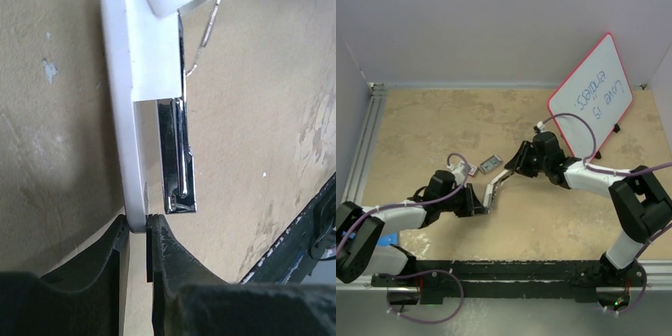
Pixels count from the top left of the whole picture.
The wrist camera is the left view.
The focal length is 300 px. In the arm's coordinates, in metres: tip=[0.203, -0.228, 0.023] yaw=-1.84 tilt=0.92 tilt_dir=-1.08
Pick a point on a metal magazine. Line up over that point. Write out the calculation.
Metal magazine: at (176, 157)
Where the gripper would land: (122, 211)
Error right in the picture ≈ 0.006 m
Error up in the picture ≈ 0.033 m
Picture right, in the arm's axes = (cos(yaw), sin(yaw)) = (cos(-1.84), sin(-1.84)) = (-0.266, -0.964)
Picture up, in the arm's axes = (-sin(yaw), cos(yaw)) = (0.964, -0.266)
Move = error right × picture right + error up × picture up = 0.006 × (-0.266, -0.964) + 0.033 × (0.964, -0.266) = (0.030, -0.015) m
New position = tip + move = (0.203, -0.228) + (0.030, -0.015) = (0.233, -0.243) m
Length of the move = √(0.030² + (-0.015)²) = 0.034 m
Lined up before the move (within 0.02 m)? 0.034 ≥ 0.02, so no
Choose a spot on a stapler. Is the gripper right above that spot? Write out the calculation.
Stapler: at (127, 126)
Where the gripper would land: (122, 211)
Error right in the picture ≈ -0.017 m
Error up in the picture ≈ 0.048 m
Picture right, in the arm's axes = (cos(yaw), sin(yaw)) = (cos(-1.84), sin(-1.84)) = (-0.266, -0.964)
Picture up, in the arm's axes = (-sin(yaw), cos(yaw)) = (0.964, -0.266)
Move = error right × picture right + error up × picture up = -0.017 × (-0.266, -0.964) + 0.048 × (0.964, -0.266) = (0.051, 0.004) m
New position = tip + move = (0.203, -0.228) + (0.051, 0.004) = (0.254, -0.224) m
Length of the move = √(0.051² + 0.004²) = 0.051 m
Lined up (within 0.02 m)? 0.051 ≥ 0.02, so no
